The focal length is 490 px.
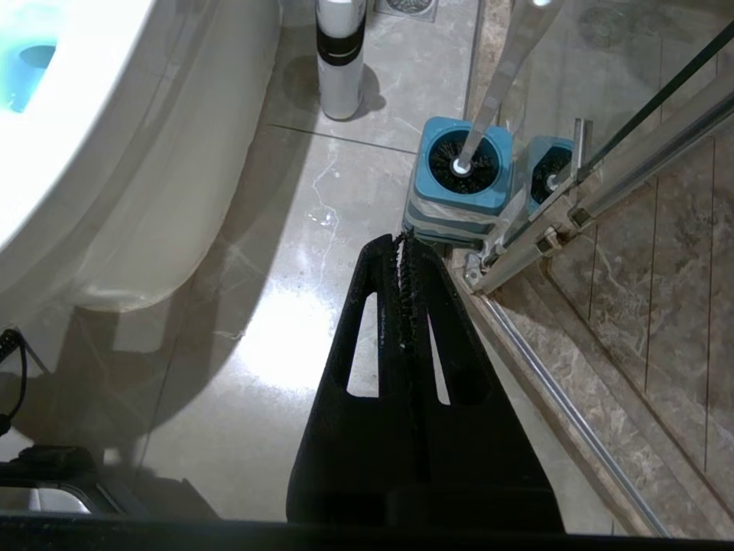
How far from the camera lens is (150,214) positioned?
0.523 meters

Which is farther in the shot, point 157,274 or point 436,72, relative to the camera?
point 436,72

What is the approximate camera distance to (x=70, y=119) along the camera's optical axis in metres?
0.282

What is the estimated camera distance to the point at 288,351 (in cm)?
66.3

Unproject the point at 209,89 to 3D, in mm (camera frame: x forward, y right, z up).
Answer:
(548, -177, 209)

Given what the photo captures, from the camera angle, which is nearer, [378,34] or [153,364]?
[153,364]

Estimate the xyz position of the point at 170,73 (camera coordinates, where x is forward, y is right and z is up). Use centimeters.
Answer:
(37.0, -15.0, 15.4)

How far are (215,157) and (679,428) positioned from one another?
69.5 cm

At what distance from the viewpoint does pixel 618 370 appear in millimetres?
659

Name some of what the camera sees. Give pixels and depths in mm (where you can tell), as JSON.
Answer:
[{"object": "metal rail", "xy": [544, 230], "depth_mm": 433}, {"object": "holder", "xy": [461, 180], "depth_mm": 548}, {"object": "black band", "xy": [339, 53]}]

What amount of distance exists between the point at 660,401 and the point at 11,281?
0.720 metres

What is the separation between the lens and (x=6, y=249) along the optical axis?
0.859 feet

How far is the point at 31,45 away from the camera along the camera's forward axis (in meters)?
0.482

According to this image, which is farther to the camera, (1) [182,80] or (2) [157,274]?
(2) [157,274]

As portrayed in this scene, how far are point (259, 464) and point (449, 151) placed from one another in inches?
17.68

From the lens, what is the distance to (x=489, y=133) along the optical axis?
549mm

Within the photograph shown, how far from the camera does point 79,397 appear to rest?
633 mm

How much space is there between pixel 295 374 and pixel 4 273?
420mm
